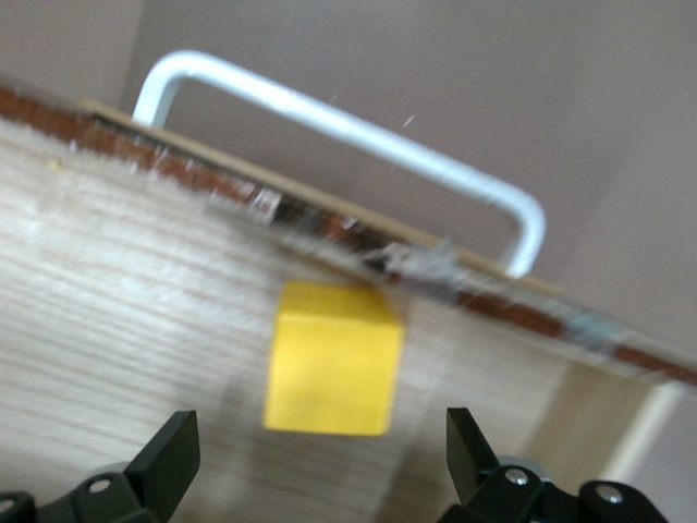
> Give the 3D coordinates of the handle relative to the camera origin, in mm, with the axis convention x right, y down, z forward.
(-58, -67, 142)
